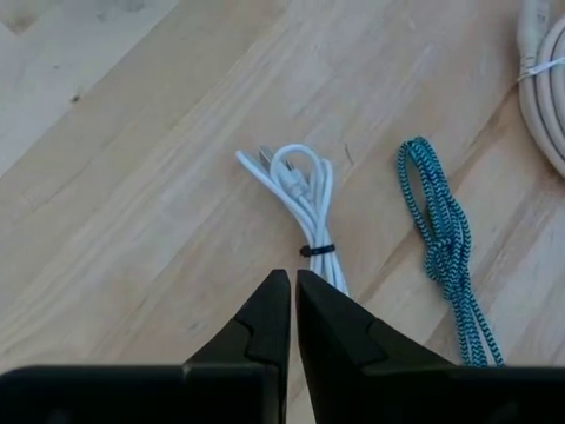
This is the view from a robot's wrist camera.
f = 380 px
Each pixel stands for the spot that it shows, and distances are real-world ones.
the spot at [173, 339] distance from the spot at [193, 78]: 143 mm.
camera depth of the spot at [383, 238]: 225 mm.
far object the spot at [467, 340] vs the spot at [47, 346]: The spot at [467, 340].
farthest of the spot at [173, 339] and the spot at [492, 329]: The spot at [492, 329].
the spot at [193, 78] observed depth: 212 mm.
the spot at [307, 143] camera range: 222 mm.
